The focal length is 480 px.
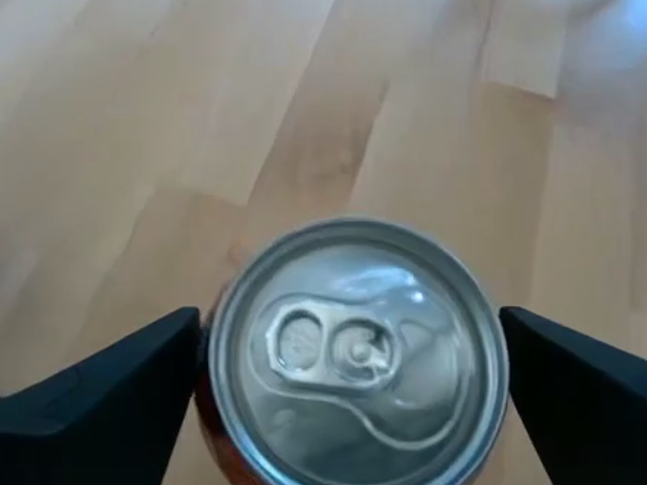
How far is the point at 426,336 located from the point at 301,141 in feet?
0.584

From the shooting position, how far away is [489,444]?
0.281 ft

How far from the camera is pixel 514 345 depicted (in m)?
0.099

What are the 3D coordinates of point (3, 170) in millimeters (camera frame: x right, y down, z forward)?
(-163, -37, 233)

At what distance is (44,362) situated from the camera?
0.646 ft

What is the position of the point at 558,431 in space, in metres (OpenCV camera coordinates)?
(0.042, 0.034, 0.086)

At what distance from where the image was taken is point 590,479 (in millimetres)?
78

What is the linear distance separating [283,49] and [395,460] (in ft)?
0.817

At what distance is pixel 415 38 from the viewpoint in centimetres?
28.7

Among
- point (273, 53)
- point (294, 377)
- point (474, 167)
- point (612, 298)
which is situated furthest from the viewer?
point (273, 53)

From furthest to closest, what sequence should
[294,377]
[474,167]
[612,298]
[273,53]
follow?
1. [273,53]
2. [474,167]
3. [612,298]
4. [294,377]

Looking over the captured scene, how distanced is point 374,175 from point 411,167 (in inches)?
0.79

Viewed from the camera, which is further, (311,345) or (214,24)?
(214,24)

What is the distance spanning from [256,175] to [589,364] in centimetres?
18.9

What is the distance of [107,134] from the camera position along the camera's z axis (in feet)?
0.806

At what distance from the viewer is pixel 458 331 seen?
9.2cm

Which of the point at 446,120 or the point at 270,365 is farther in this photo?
the point at 446,120

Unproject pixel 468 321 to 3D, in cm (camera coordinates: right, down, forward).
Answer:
(2.8, 1.5, 9.3)

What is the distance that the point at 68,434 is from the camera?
5.7 centimetres

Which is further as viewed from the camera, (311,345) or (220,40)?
(220,40)

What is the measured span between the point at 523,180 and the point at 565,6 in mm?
140

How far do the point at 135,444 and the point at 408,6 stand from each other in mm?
300

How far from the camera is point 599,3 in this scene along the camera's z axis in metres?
0.310
